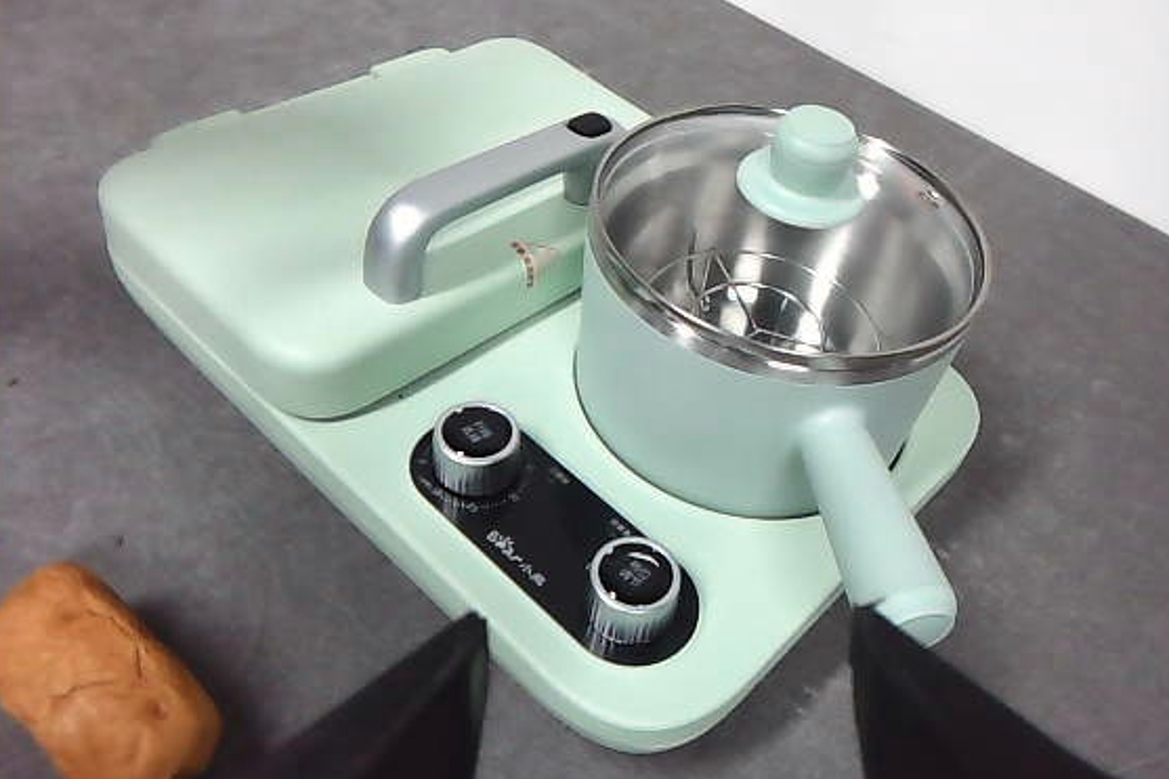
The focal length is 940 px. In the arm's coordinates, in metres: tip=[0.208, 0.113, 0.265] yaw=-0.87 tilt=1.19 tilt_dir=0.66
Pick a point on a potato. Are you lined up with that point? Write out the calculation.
Potato: pixel (97, 683)
Where the gripper would land if lowered vertically: below the picture
Offset right in the picture: about -0.160 m
Offset up in the picture: about 0.091 m
Picture right, in the arm's axes = (cos(yaw), sin(yaw)) = (cos(-0.87), sin(-0.87)) = (0.645, -0.764)
Picture up, in the arm's axes = (-sin(yaw), cos(yaw)) = (0.764, 0.645)
Move = offset right * picture right + offset up * picture up = -0.160 * (0.645, -0.764) + 0.091 * (0.764, 0.645) = (-0.034, 0.181) m
New position = tip + move = (0.208, 0.113) + (-0.034, 0.181) = (0.174, 0.294) m
Distance to move = sqrt((-0.034)^2 + 0.181^2) = 0.184 m
Lined up (within 0.02 m)? 0.184 >= 0.02, so no
